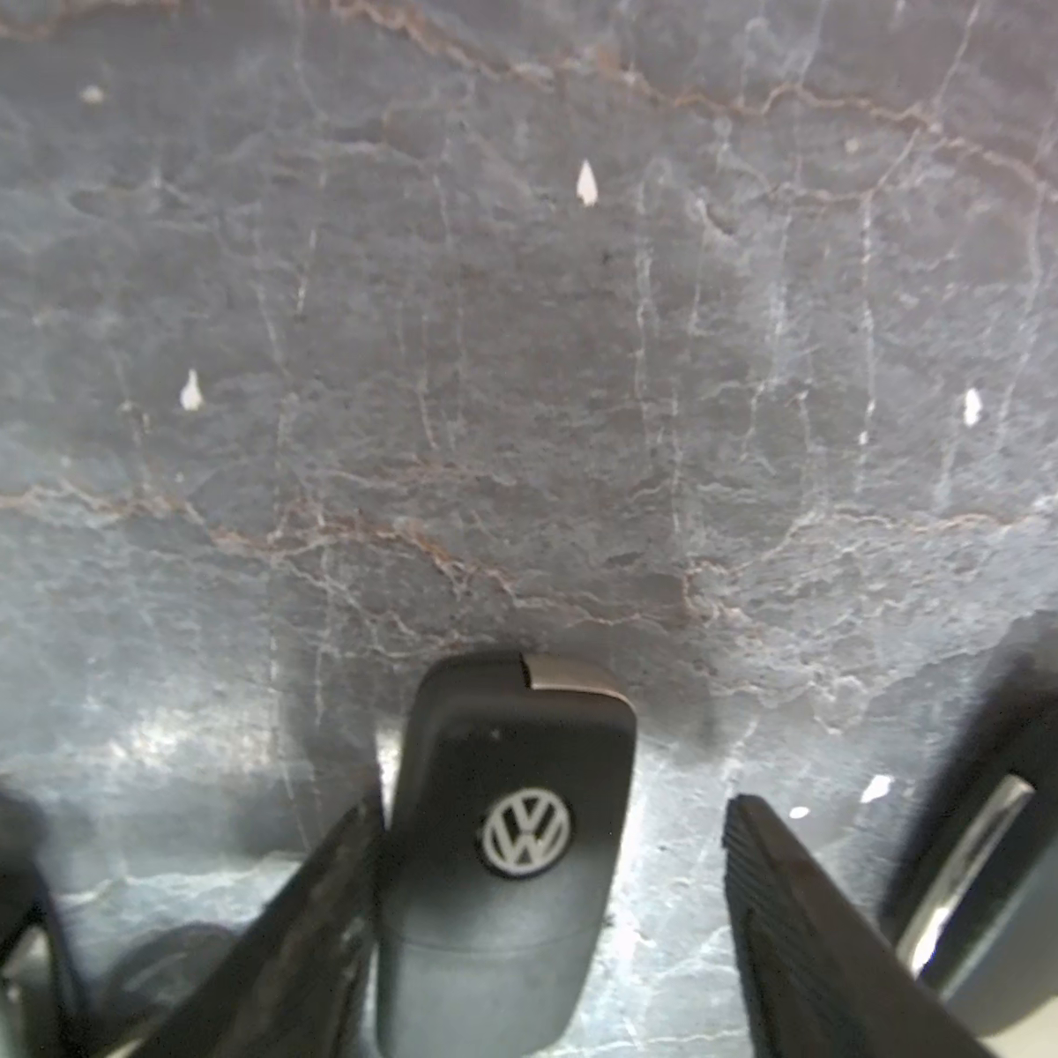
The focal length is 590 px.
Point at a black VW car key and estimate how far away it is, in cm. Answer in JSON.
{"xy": [517, 860], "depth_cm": 8.1}
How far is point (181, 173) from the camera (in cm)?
7.0
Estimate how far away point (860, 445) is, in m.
0.095
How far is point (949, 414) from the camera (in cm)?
9.6
